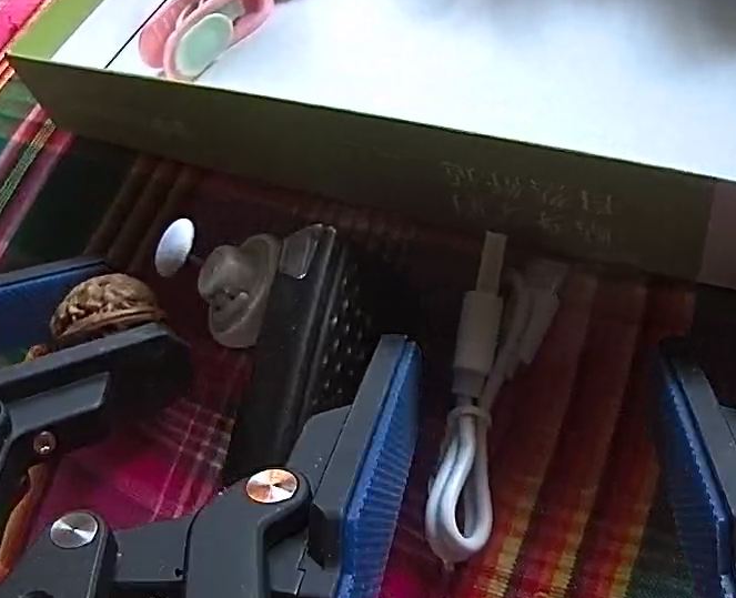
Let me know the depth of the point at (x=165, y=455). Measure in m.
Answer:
approx. 0.148 metres
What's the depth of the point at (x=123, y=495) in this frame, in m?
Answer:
approx. 0.146 metres
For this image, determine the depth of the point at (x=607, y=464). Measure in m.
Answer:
approx. 0.118 metres
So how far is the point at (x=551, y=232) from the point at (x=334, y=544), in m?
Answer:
approx. 0.078 metres
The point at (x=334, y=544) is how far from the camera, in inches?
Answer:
approx. 3.2 inches
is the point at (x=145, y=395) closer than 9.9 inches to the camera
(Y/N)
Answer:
Y
